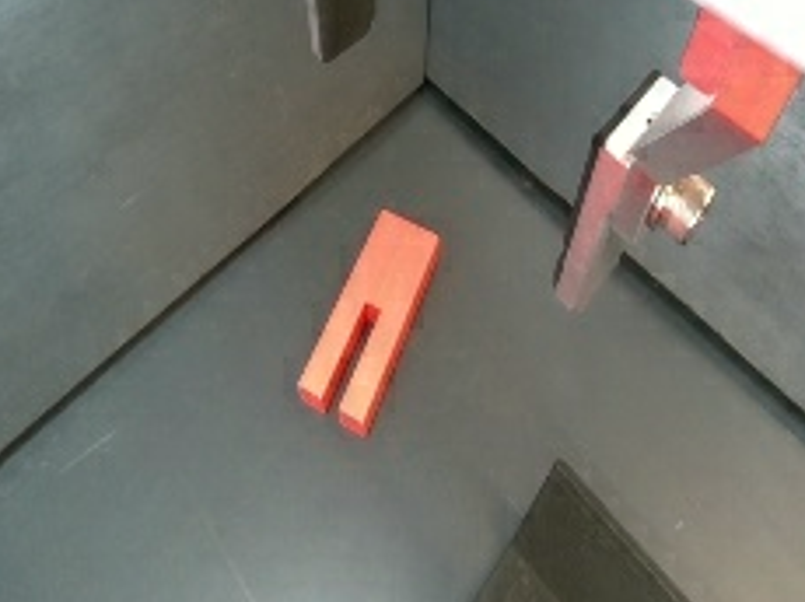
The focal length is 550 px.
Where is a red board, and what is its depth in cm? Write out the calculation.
Pixel: (390, 278)
Edges: (337, 306), (404, 336)
Span in pixels = √((404 − 337)² + (336 − 306)²) = 73 px
Physical span ≈ 4.1 cm
Depth = focal length × physical span / span in pixels = 550 × 4.1 / 73 = 30.9 cm
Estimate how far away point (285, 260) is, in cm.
34.6
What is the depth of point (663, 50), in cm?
32.5
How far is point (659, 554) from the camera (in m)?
0.27
